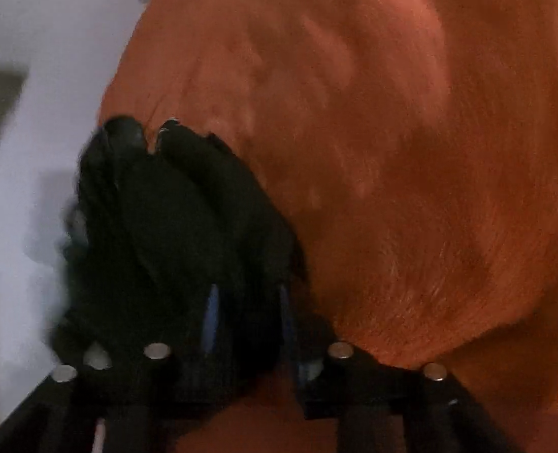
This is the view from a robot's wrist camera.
Quick one: depth of the spot at x=367, y=330?
[A] 93 mm
[B] 38 mm
[C] 59 mm
[D] 144 mm
Answer: D
Range to the orange blanket at x=426, y=120?
[A] 70 mm
[B] 135 mm
[C] 36 mm
[D] 19 mm
Answer: B
how far the orange blanket at x=426, y=120 from the spot at x=402, y=199
[A] 41 mm
[B] 69 mm
Answer: A
